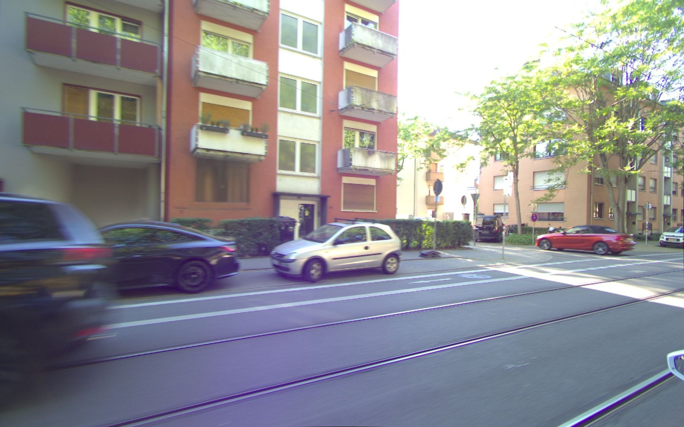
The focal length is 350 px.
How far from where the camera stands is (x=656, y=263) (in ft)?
41.1

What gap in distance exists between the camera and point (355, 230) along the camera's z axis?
9.83m

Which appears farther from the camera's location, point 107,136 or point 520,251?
point 520,251

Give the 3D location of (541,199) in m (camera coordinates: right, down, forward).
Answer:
(18.61, -1.50, 33.19)

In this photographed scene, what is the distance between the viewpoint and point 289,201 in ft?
53.2

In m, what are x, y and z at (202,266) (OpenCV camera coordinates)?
(-3.00, 1.02, 7.42)

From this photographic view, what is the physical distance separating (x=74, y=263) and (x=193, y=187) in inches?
456

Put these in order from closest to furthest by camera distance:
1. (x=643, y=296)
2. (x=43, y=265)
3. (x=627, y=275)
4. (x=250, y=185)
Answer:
(x=43, y=265), (x=643, y=296), (x=627, y=275), (x=250, y=185)

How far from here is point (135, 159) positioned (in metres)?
13.2

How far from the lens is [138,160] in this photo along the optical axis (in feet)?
43.3

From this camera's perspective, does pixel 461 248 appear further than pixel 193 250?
Yes

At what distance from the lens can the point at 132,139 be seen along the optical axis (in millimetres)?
12138

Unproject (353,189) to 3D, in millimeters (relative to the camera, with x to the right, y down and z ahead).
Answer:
(474, -1311, 17769)

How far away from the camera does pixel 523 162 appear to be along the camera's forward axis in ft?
113

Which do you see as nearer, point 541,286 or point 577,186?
point 541,286

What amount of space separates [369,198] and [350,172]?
1745 millimetres

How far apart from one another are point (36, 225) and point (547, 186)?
106 ft

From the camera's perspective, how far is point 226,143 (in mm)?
13241

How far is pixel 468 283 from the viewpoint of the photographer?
8.04m

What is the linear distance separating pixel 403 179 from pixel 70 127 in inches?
1495

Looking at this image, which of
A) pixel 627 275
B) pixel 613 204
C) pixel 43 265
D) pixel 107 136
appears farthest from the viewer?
pixel 613 204

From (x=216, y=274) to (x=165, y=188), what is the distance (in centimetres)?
740

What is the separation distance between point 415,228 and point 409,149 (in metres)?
22.8
